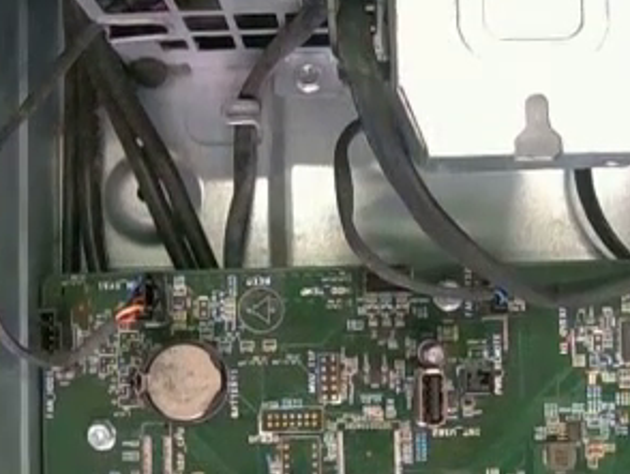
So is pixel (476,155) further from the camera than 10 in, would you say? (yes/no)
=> no
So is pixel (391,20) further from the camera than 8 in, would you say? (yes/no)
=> no
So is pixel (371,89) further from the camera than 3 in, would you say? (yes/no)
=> yes
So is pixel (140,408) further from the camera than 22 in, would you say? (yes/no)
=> no
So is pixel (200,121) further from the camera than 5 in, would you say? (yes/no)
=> yes
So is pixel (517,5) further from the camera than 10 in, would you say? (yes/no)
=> no
